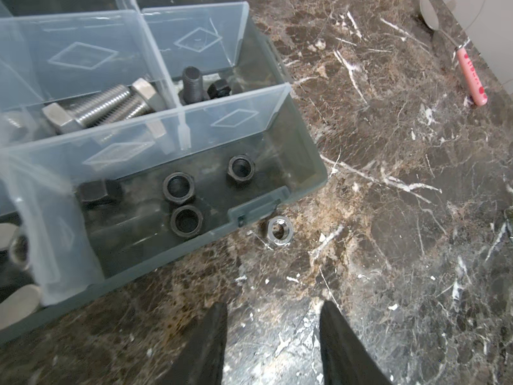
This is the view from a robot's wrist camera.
**Question:** The black screw @ (191, 83) is how far from the camera? No need to be exact.
**Answer:** Approximately 15 cm.

**Question:** Which direction, left or right, aligns the end effector with the black screw @ (191, 83)?
**Answer:** Left.

**Question:** need the TCP aimed at the black screw @ (191, 83), camera frame up or down?
**Answer:** Up.

